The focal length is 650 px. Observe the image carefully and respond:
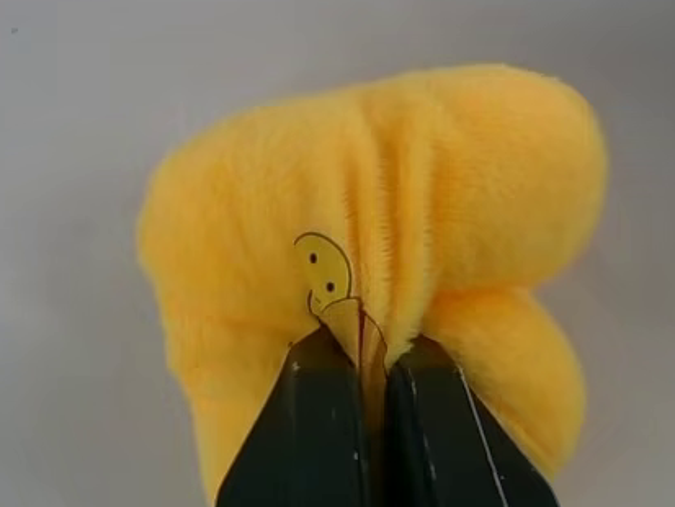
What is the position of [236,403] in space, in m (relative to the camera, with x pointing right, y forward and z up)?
(-0.016, 0.103, -0.024)

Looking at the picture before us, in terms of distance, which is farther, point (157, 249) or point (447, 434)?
point (157, 249)

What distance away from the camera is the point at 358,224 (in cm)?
8.9

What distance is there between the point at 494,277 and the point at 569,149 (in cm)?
2.1

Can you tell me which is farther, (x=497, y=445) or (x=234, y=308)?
(x=234, y=308)

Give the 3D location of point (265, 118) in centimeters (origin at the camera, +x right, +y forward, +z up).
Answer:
(-1.1, 9.9, 2.0)

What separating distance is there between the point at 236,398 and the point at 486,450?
0.158ft

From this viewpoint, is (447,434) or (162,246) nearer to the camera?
(447,434)

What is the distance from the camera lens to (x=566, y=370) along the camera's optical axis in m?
0.10

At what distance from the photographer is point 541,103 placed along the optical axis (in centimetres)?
9.3

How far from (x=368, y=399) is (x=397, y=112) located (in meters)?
0.04

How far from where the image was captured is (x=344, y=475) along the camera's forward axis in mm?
63

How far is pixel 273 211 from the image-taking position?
0.09 m

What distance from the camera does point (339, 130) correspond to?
0.09 metres

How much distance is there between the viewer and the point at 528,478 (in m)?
0.07

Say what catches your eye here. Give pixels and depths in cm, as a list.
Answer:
- plush [419,192]: 8.9 cm

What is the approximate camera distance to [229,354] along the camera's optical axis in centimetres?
10.4

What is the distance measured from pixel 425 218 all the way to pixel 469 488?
0.04 m
